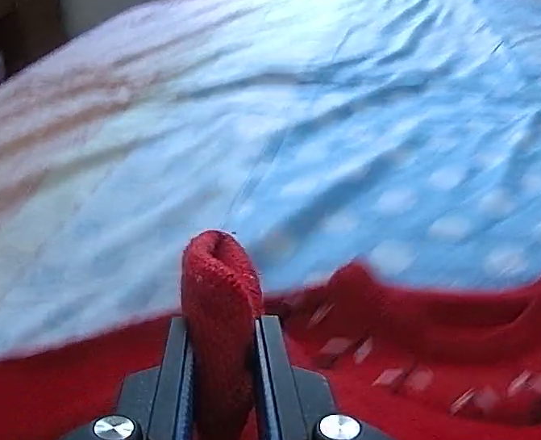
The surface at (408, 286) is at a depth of thirty-one centimetres.
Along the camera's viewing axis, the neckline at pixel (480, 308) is twenty-eight centimetres out.
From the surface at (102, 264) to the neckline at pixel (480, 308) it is twenty-seven centimetres.
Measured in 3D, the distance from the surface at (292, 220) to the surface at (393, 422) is nineteen centimetres.
